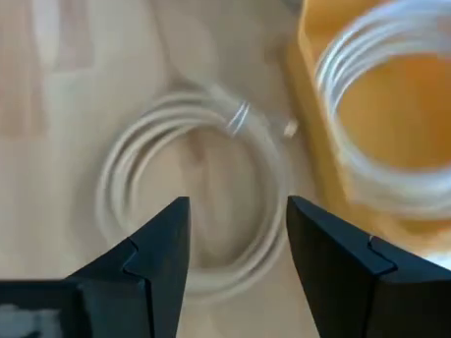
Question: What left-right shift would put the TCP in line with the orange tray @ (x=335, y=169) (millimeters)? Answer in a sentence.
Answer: Relative to the jaws, the side-to-side position of the orange tray @ (x=335, y=169) is 76 mm to the right.

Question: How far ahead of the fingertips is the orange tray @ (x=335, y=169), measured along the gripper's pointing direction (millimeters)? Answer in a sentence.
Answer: In the pointing direction, the distance still to close between the jaws and the orange tray @ (x=335, y=169) is 120 mm.

